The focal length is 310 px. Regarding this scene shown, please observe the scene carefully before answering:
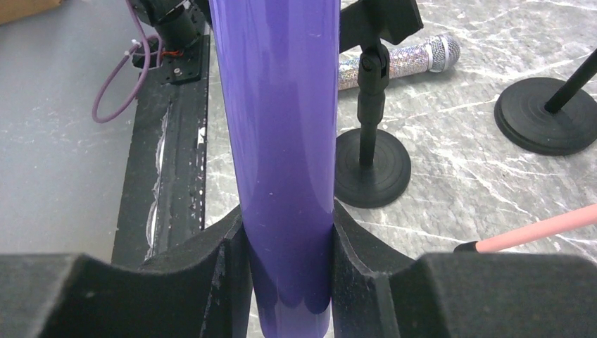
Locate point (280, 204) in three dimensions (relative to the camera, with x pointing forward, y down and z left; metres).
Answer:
(0.091, 0.011, 0.007)

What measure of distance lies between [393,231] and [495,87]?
0.851 ft

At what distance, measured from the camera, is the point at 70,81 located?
1.838 ft

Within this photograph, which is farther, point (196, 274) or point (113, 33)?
point (113, 33)

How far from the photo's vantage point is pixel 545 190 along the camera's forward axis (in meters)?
0.347

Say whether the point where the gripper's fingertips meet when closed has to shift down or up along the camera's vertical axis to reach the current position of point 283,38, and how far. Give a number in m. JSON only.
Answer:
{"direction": "up", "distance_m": 0.049}

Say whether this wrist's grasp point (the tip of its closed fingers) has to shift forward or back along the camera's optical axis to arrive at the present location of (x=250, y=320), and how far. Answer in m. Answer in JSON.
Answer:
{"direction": "forward", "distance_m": 0.176}

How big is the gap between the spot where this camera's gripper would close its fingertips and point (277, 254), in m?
0.049

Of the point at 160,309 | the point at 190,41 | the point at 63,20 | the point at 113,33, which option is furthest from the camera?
the point at 63,20

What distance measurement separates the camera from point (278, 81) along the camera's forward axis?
0.247 ft

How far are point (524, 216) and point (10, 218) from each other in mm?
668

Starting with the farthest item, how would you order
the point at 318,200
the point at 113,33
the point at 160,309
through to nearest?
the point at 113,33, the point at 318,200, the point at 160,309

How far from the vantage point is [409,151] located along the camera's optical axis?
0.395 metres

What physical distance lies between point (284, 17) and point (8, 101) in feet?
2.414

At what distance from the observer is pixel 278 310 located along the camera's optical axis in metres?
0.114

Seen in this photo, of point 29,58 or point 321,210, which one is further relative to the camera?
point 29,58

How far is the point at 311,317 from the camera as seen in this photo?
117 mm

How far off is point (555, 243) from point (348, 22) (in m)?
0.315

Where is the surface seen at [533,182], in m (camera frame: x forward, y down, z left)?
(0.353, 0.018, -0.268)

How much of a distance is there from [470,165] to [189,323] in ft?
1.273

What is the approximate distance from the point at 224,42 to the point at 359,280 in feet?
0.211

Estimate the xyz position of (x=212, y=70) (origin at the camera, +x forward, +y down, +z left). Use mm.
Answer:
(527, -169, 158)

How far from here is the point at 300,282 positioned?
10.7cm

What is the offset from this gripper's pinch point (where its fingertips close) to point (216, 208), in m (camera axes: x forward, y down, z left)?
(0.246, 0.034, 0.108)

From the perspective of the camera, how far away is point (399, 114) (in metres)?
0.425

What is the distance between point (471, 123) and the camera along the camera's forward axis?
0.402 meters

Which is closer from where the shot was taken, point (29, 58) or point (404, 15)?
point (404, 15)
